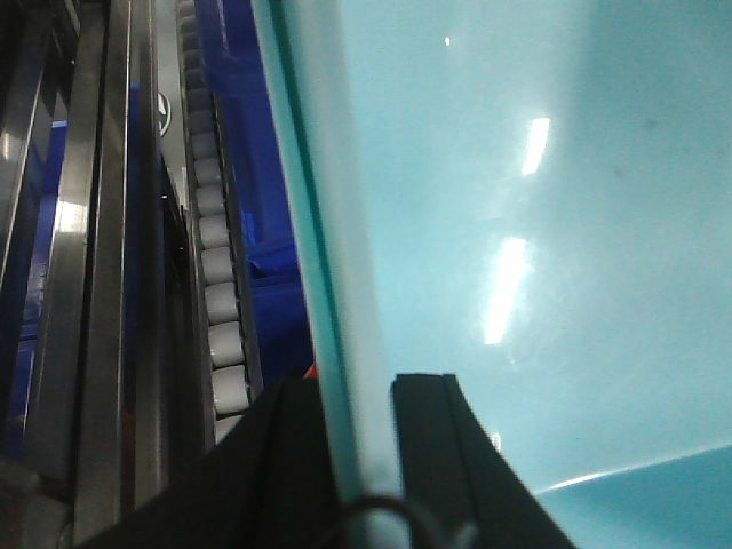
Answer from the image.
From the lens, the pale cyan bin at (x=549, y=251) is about 202 millimetres away.
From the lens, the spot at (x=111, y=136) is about 495 millimetres away.
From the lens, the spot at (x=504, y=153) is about 195 millimetres away.
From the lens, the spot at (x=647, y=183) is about 205 millimetres away.
